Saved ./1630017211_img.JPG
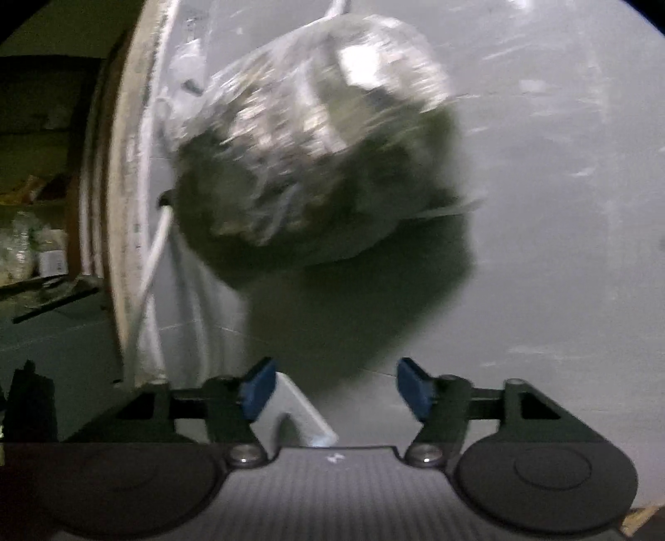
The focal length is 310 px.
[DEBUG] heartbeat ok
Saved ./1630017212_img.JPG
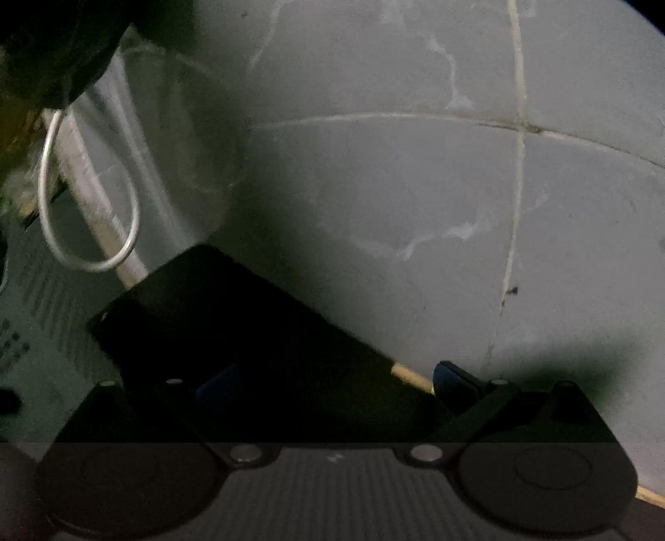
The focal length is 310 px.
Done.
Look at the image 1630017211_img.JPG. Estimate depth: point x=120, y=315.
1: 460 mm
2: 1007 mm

1

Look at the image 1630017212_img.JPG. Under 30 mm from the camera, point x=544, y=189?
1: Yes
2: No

2

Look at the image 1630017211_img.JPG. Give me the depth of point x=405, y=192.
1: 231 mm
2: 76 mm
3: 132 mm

1

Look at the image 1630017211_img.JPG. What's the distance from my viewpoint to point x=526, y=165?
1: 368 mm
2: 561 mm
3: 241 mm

3

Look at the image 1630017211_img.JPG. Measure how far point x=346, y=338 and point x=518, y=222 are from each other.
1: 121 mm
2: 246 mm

2

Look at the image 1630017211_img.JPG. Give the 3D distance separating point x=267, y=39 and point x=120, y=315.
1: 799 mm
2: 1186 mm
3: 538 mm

3

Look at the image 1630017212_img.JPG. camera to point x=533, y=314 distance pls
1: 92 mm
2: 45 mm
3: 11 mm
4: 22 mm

1

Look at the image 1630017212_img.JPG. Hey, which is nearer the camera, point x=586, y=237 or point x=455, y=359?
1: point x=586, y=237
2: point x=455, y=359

1

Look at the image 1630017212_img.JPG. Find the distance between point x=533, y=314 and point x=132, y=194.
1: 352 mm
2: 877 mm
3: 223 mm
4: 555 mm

4

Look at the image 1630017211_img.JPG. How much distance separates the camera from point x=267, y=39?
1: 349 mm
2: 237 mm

1

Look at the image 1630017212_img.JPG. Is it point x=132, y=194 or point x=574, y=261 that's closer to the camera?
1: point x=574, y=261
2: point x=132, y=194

1

